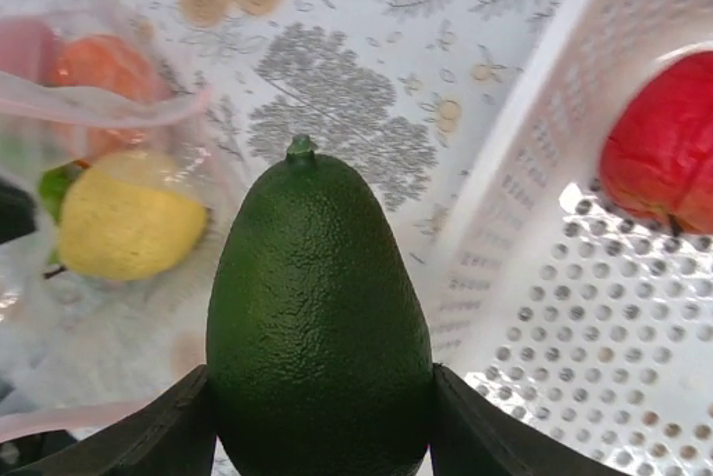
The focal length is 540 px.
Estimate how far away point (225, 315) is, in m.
0.120
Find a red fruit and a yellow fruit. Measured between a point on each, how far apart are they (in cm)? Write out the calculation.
Red fruit: at (686, 153), depth ~ 19.0 cm
Yellow fruit: at (131, 222), depth ~ 30.4 cm
Difference across the image ~ 23.8 cm
Depth difference = 30.4 - 19.0 = 11.4 cm
Total distance = sqrt(difference across the image**2 + depth difference**2) = sqrt(23.8**2 + 11.4**2) = 26.4 cm
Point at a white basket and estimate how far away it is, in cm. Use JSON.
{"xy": [619, 335], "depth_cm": 26.4}
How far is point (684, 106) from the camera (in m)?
0.192
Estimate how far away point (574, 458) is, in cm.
8.4
